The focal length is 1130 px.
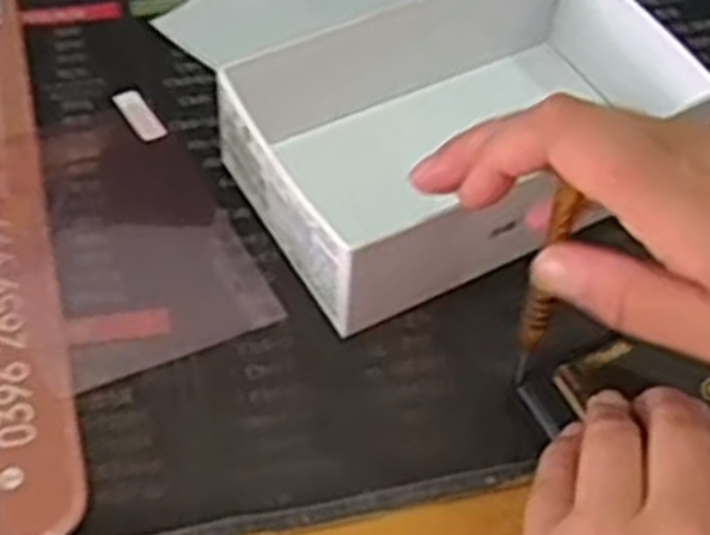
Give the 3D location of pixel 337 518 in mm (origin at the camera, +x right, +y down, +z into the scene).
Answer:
(-6, 84, 383)

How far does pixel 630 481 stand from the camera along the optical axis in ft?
1.09

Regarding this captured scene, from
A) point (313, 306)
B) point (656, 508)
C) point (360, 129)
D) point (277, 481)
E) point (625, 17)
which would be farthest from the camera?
point (360, 129)

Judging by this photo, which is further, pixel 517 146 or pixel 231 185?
pixel 231 185

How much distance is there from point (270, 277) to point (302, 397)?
0.177 ft

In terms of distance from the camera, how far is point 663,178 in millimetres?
299

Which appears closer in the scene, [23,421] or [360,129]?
[23,421]

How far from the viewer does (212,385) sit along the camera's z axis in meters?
0.41

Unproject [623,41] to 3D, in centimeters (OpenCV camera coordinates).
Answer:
(11.6, -9.7, 48.3)

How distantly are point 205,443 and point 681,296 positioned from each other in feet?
0.56

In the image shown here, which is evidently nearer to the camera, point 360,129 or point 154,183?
point 154,183

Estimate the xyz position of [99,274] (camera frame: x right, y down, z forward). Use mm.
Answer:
(-97, 2, 435)

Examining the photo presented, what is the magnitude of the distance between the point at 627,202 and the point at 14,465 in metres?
0.22

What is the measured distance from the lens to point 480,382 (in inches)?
16.47

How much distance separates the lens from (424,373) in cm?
41.9

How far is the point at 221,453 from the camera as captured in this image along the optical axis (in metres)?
0.40

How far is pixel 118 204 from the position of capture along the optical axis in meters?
0.46

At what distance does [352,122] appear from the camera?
0.52 metres

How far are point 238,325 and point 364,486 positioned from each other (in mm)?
79

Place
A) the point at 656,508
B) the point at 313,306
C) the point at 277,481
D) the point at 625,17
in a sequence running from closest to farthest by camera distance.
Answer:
the point at 656,508, the point at 277,481, the point at 313,306, the point at 625,17

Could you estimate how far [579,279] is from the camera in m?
0.34

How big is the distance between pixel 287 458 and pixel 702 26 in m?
0.31

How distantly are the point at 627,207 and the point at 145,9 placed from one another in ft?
0.99
